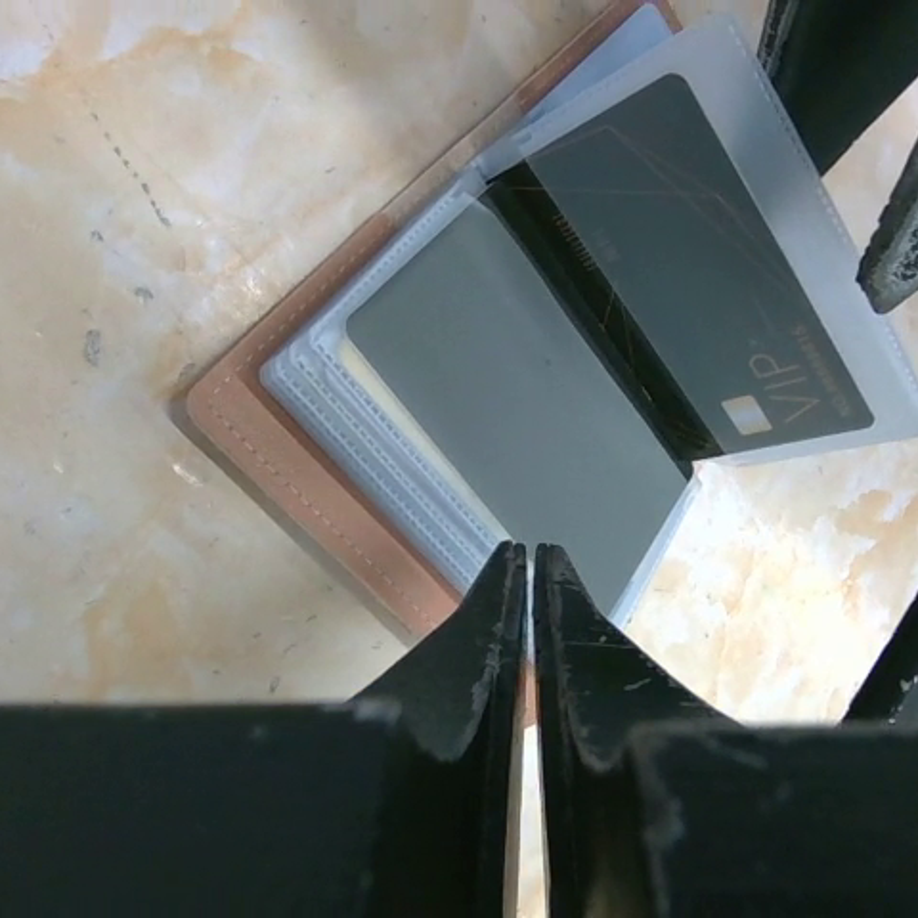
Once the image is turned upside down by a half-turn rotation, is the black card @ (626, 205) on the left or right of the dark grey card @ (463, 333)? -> left
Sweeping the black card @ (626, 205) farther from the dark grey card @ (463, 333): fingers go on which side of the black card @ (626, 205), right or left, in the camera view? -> left
